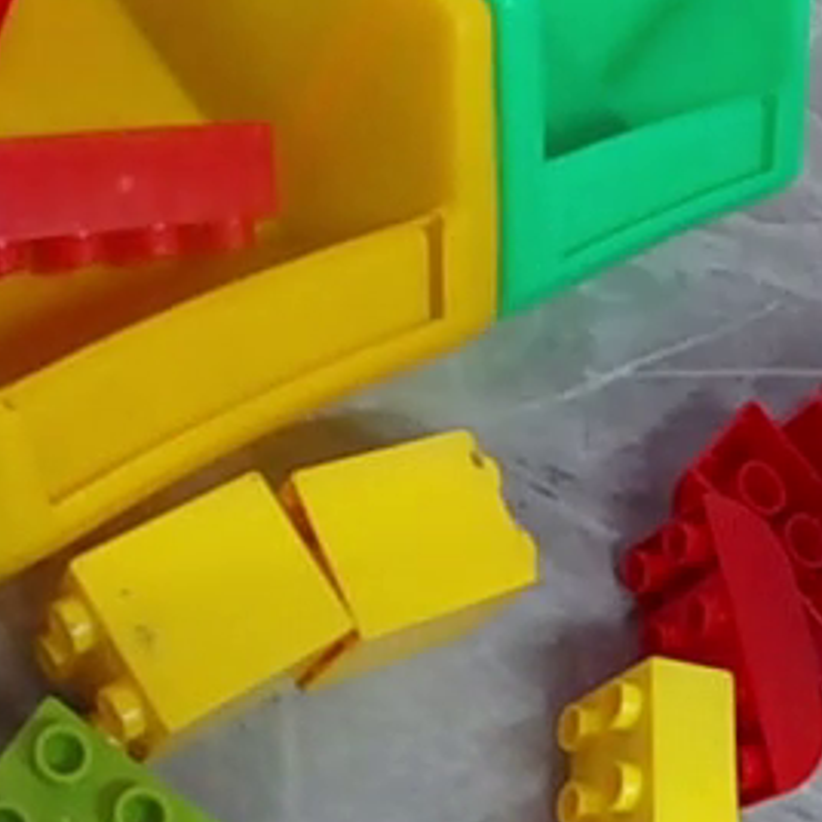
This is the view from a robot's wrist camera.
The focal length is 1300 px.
From the viewpoint of someone looking back toward the camera, is the yellow brick at (x=207, y=602) on their right or left?
Options: right | left
right
Between the yellow brick at (x=207, y=602) and the image centre, which has the larger pixel x-coordinate, the centre or the object?
Options: the object | the centre
the centre
